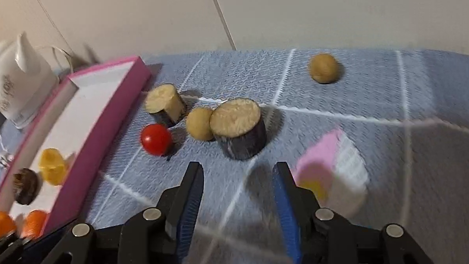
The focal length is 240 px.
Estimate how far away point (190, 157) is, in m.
0.183
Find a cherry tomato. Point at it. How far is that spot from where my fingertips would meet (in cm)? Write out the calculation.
Where the fingertips would meet: at (240, 170), depth ≈ 12.9 cm
Cherry tomato: at (156, 139), depth ≈ 18.1 cm
Forward = object depth − fingertip depth = 18.1 − 12.9 = 5.2 cm
Right of the fingertips ≈ -6.5 cm
Down from the fingertips ≈ -0.8 cm
Total distance = √(forward² + right² + down²) = √(5.2² + (-6.5)² + (-0.8)²) = 8.4 cm
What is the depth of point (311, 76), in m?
0.193
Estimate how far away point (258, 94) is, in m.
0.208
